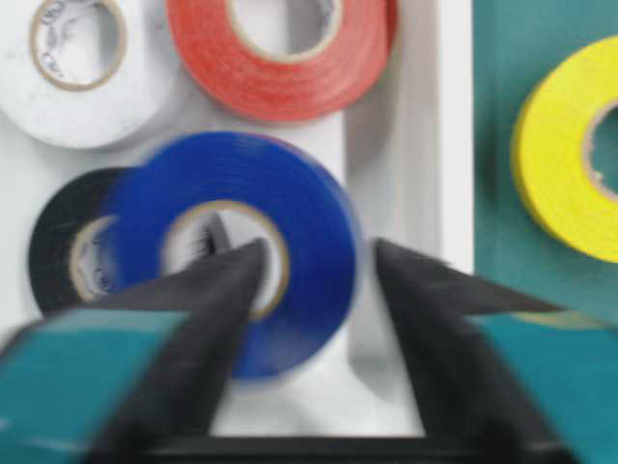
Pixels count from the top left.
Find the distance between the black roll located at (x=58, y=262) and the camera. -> 218 millimeters
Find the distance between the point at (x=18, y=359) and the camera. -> 93 millimeters
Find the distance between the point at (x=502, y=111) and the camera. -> 217 millimeters
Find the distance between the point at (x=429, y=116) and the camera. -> 187 millimeters
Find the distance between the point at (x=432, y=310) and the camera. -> 110 millimeters
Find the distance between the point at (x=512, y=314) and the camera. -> 102 millimeters
